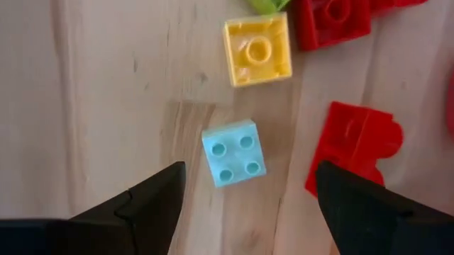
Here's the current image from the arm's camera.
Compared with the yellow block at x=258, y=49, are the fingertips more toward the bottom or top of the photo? bottom
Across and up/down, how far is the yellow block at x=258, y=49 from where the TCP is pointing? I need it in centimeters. right 0.5 / up 5.4
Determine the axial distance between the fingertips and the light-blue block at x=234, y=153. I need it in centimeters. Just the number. 2.2
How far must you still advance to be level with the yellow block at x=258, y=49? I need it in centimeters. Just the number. 3.1
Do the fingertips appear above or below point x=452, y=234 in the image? above
